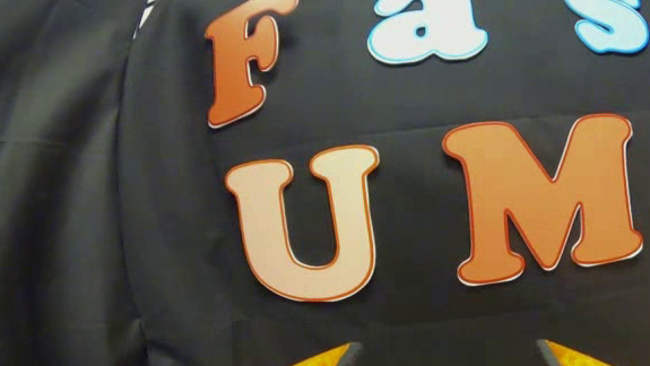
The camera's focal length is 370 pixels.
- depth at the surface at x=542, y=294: 34.4 centimeters.
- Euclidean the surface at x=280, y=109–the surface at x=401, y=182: 18.0 centimeters.
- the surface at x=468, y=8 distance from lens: 36.8 centimeters.
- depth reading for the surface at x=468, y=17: 36.8 centimeters.
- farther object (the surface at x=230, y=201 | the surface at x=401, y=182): The surface at x=230, y=201.
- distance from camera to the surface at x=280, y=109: 43.9 centimeters.
